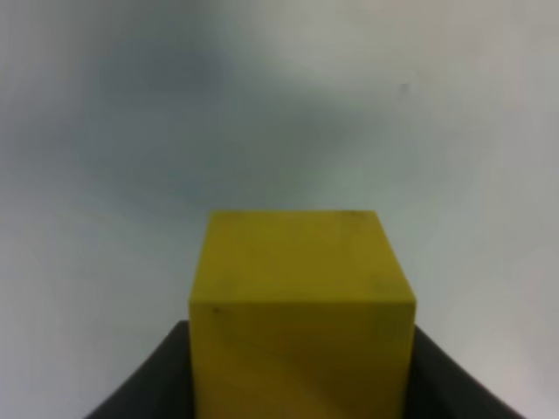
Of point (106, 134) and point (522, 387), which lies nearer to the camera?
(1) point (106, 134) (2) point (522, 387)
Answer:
1
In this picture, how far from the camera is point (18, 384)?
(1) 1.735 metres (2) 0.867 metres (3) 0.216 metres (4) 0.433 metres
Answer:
3
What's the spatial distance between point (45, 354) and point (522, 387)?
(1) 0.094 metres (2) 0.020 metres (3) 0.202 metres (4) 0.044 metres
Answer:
3
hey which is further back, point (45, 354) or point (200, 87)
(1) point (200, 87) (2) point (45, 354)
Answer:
2
